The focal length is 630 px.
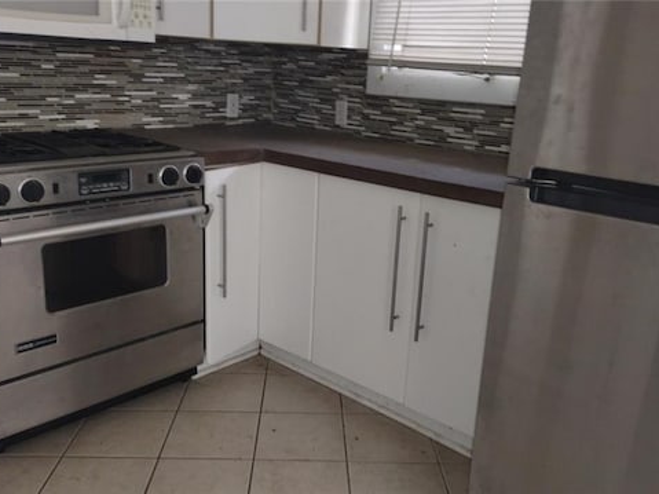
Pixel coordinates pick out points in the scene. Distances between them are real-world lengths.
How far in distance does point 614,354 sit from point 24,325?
1530mm

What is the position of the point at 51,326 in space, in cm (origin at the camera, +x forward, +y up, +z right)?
(183, -23, -81)

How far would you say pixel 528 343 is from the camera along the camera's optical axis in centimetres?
140

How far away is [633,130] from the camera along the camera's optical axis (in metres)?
1.16

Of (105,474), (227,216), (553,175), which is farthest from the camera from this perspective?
(227,216)

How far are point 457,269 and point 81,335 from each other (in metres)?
1.15

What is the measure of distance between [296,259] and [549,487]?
1166 mm

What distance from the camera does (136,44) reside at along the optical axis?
98.2 inches

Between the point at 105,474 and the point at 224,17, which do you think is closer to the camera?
the point at 105,474

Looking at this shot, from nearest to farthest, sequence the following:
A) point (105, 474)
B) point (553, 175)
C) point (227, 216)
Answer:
point (553, 175), point (105, 474), point (227, 216)

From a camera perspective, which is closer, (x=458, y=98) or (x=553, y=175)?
(x=553, y=175)

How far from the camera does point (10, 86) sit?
218 centimetres

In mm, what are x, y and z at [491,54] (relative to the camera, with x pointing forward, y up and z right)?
(2250, 694, 585)

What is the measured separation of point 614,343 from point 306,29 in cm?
170

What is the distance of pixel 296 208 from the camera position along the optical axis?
87.1 inches

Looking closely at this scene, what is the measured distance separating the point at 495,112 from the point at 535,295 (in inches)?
43.6

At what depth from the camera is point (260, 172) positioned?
228 centimetres

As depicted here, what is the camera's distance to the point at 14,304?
1740 mm

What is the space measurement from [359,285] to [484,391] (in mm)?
670

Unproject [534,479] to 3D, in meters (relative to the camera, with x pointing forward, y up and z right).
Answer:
(1.45, -0.54, 0.48)

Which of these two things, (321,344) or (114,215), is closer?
(114,215)

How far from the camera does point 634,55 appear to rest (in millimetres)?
1145

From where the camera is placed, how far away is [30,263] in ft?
5.73
